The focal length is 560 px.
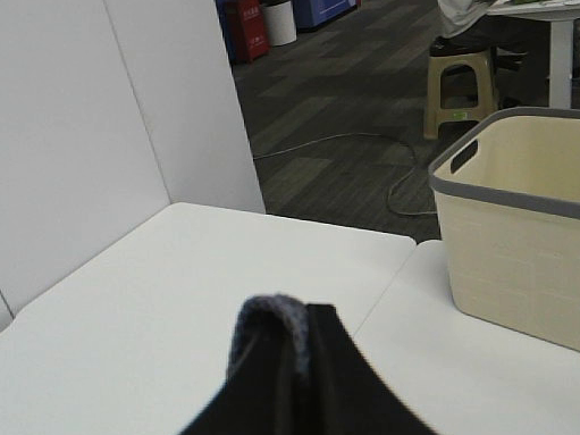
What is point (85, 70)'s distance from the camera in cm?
109.4

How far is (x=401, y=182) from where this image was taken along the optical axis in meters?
2.81

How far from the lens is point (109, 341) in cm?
89.2

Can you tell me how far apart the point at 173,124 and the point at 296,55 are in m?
4.48

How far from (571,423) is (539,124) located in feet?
1.36

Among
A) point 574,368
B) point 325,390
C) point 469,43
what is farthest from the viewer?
point 469,43

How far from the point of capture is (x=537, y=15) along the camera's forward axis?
2375 millimetres

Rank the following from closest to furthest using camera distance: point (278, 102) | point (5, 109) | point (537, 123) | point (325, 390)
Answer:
point (325, 390), point (537, 123), point (5, 109), point (278, 102)

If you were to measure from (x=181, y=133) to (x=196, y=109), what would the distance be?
9.1 centimetres

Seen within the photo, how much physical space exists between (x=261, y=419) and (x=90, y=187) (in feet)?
3.67

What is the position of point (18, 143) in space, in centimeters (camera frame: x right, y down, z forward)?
(-47.3, -12.9, 98.6)

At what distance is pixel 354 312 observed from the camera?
832 mm

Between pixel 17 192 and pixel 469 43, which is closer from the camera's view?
pixel 17 192

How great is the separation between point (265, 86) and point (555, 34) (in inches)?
109.01

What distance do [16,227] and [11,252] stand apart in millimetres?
44

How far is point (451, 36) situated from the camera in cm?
290.5

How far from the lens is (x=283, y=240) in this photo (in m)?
1.05

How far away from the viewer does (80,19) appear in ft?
3.54

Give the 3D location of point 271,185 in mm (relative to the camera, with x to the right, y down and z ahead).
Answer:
(-101, -178, 3105)

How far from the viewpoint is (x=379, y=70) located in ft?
14.84

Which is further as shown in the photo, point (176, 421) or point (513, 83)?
point (513, 83)

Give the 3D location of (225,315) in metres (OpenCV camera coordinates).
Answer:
(-0.102, 0.154, 0.890)
